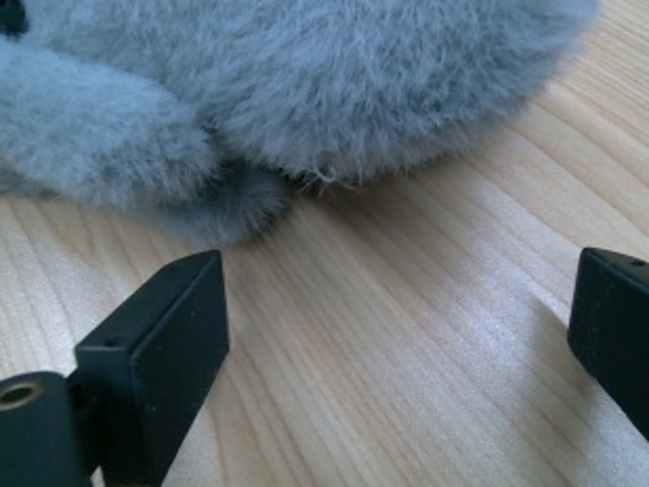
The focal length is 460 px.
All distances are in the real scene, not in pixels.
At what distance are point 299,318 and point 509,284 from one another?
51mm

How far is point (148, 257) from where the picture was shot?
0.117m

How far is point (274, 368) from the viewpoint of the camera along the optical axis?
3.98 inches

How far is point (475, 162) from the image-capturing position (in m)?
0.125

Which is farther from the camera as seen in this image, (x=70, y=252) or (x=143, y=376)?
(x=70, y=252)

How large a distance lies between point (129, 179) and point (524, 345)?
91mm

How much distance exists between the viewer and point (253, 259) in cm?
11.5

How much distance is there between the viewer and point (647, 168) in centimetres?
12.0

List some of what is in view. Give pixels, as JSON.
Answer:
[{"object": "mitten", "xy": [282, 87]}]

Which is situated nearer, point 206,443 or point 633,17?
point 206,443

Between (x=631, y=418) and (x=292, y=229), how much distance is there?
0.081m

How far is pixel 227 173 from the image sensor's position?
105 mm

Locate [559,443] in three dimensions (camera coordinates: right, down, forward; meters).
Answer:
(0.048, 0.041, 0.089)

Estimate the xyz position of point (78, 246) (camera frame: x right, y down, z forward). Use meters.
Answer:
(-0.062, 0.001, 0.119)

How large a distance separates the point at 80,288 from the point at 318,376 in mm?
62

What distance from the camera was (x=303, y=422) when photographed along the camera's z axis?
0.095 m

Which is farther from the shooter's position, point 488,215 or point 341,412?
point 488,215

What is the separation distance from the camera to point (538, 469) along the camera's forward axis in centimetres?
8.7
